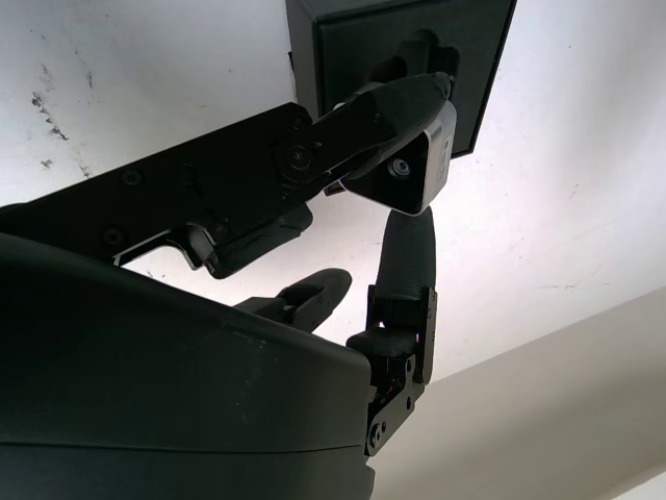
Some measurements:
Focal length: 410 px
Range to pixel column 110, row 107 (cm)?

17.5 centimetres

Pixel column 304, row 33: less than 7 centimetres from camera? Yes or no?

No

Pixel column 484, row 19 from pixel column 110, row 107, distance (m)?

0.161 metres

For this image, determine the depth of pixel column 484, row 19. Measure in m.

0.164 metres

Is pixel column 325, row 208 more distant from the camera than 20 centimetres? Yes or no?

Yes

